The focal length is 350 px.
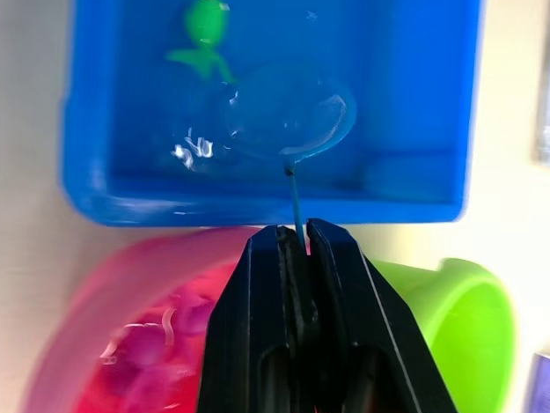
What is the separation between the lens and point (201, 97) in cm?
16.3

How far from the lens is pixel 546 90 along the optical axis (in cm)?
40.9

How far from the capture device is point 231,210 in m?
0.113

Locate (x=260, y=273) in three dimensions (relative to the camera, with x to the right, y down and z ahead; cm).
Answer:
(-0.3, 1.3, 6.6)

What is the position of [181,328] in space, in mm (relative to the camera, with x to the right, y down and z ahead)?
(-44, 57, 160)

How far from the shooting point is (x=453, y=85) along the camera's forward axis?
202 mm

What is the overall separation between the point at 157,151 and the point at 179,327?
3.22 inches

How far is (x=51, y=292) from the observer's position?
148 mm

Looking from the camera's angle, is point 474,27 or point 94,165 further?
point 474,27

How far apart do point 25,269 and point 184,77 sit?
0.352 ft

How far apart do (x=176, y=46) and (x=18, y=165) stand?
0.268ft

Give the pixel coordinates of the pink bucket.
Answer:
(124,320)

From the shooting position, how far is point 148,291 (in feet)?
0.380

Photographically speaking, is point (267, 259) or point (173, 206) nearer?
point (267, 259)

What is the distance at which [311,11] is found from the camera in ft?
0.635

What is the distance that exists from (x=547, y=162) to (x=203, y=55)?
0.461 meters

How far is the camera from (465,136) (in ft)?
0.659

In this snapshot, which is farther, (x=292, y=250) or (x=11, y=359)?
(x=11, y=359)
